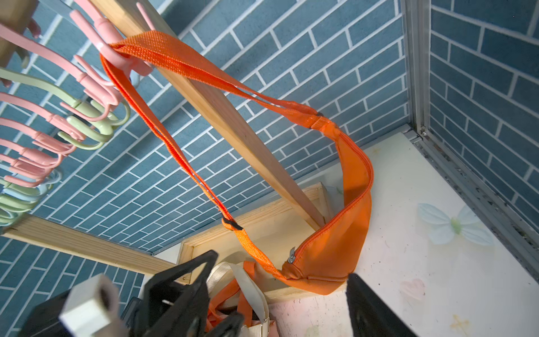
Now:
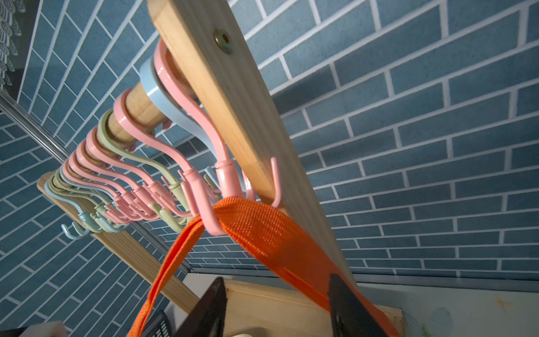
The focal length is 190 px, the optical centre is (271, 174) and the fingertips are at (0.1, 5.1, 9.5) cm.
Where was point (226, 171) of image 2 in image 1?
[104, 26]
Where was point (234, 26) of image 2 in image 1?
out of view
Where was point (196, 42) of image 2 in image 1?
out of view
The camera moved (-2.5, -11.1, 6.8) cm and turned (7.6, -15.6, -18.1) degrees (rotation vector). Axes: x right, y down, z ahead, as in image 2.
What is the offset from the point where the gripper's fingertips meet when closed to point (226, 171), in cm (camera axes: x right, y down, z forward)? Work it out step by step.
Same point in image 1: (104, 26)
Lens distortion: small
With the camera's turn undone = (104, 26) rotated by (-7.6, 15.6, 18.1) degrees = (225, 52)
Parallax in y = 52 − 171 = -119 px
Pixels from centre = 52 − 174 = -122 px
Depth = (focal length × move down − pixels from centre × move ahead) ÷ parallax = (190 × (-11.1) − (-122) × 6.8) ÷ (-119) = (-2109 − (-829.6)) ÷ (-119) = -1279.4 ÷ (-119) = 10.8 cm
Right of the camera = (x − centre x) × depth ÷ focal length = (226 − 271) × 10.8 ÷ 190 = -2.6 cm
Down from the camera = (y − centre y) × depth ÷ focal length = (171 − 174) × 10.8 ÷ 190 = -0.2 cm
Offset = (right, down, depth) − fingertips = (-2.6, -0.2, 10.8) − (0.1, 5.1, 9.5) = (-2.7, -5.3, 1.3) cm
Between the fingers? no
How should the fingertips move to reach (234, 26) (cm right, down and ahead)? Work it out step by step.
Same point in image 1: out of view, so can't triangulate
Depth ≈ 11.4 cm
Right of the camera ≈ -2.3 cm
Down from the camera ≈ -8.3 cm
Offset = (right, down, depth) − fingertips = (-2.3, -8.3, 11.4) − (0.1, 5.1, 9.5) = (-2.4, -13.4, 1.9) cm
Between the fingers? no
